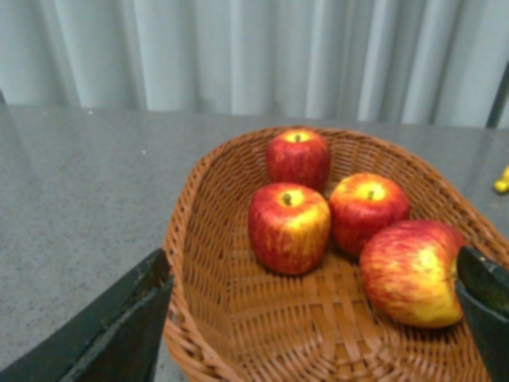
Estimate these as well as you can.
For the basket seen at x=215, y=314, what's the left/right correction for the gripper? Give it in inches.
Left: 1.9 in.
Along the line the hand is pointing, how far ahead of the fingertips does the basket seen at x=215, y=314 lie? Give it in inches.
Approximately 3.0 in.
